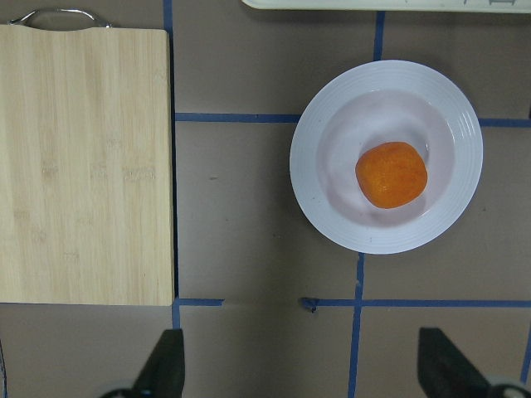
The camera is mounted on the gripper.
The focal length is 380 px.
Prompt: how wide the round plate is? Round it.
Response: 22 centimetres

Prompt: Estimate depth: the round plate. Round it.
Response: 44 centimetres

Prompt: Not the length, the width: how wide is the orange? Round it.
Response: 7 centimetres

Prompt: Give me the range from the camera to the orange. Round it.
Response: 41 centimetres

